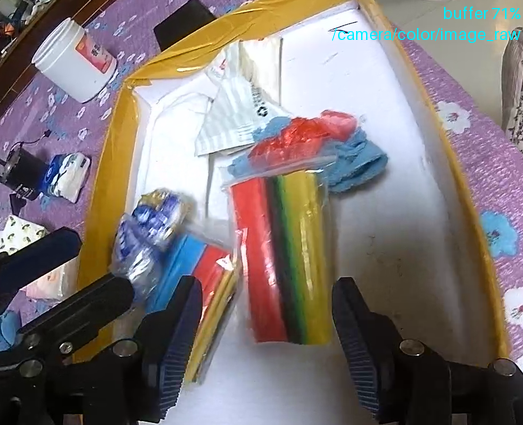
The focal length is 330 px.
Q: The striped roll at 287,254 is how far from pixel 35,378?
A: approximately 0.114 m
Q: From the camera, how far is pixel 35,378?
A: approximately 0.063 m
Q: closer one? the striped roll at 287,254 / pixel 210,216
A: the striped roll at 287,254
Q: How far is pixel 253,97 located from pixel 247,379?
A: approximately 0.162 m
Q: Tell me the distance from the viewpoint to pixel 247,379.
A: approximately 0.166 m
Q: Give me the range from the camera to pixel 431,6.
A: approximately 1.136 m
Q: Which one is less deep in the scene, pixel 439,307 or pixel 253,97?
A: pixel 439,307
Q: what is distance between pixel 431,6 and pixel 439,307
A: approximately 1.545 m
